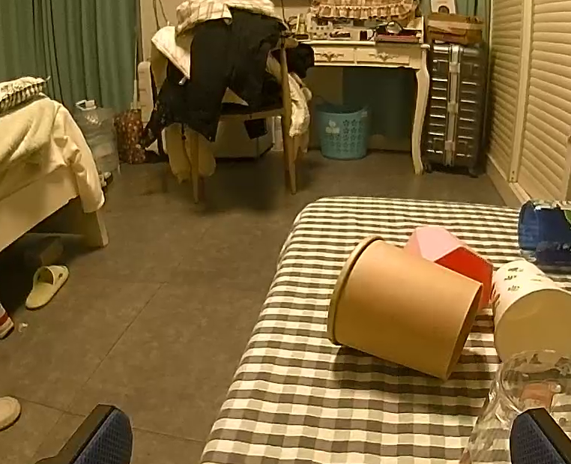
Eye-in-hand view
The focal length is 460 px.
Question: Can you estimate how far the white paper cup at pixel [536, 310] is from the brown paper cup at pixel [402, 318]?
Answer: 0.10m

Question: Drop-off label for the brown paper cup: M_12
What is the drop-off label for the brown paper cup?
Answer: The drop-off label for the brown paper cup is M_12.

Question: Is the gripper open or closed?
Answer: The gripper is open.

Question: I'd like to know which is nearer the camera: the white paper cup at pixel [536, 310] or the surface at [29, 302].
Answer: the white paper cup at pixel [536, 310]

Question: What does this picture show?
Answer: A bedroom with a checked cloth in the foreground holding paper cups and other items, and a chair piled with clothes, a desk and a suitcase behind.

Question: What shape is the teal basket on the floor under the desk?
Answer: Round, like a bucket

